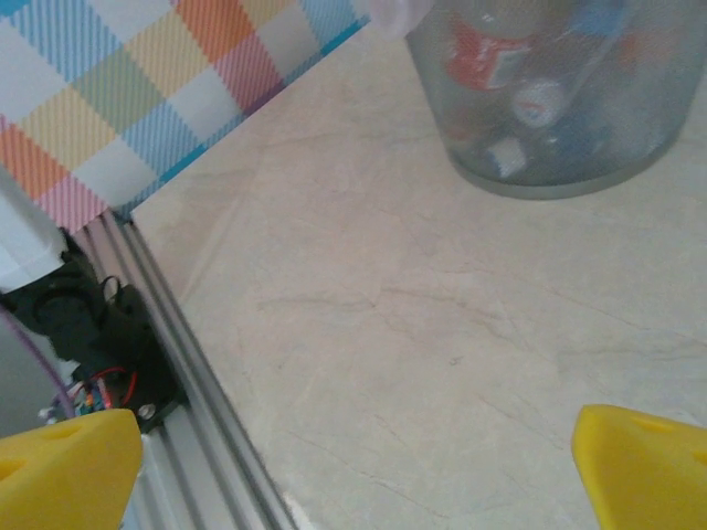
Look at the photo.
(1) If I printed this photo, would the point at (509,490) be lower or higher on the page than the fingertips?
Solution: Lower
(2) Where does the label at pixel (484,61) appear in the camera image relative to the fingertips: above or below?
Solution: Above
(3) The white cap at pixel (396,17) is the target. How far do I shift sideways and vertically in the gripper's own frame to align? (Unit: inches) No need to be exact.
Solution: Right 1 inch, up 4 inches
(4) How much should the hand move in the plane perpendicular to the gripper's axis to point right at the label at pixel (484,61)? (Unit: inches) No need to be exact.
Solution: Right 4 inches, up 3 inches
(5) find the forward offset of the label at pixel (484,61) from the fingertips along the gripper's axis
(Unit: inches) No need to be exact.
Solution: Roughly 10 inches
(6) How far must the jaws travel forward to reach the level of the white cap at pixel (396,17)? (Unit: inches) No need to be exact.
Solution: Roughly 10 inches
